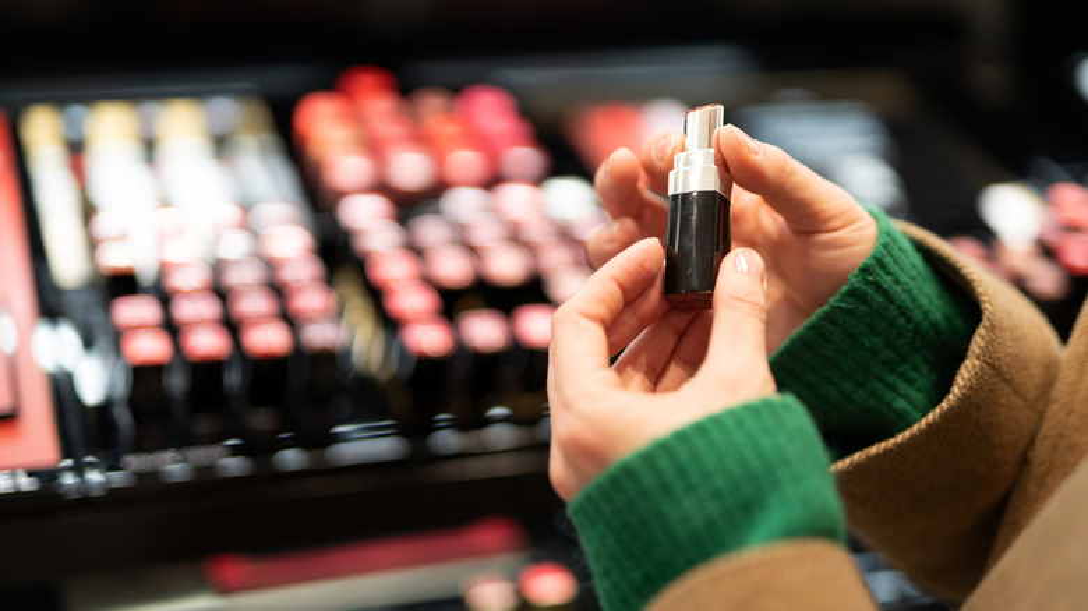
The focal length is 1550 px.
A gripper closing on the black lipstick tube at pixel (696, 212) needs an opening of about 23 millimetres.
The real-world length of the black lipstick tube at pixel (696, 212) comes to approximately 78 millimetres.
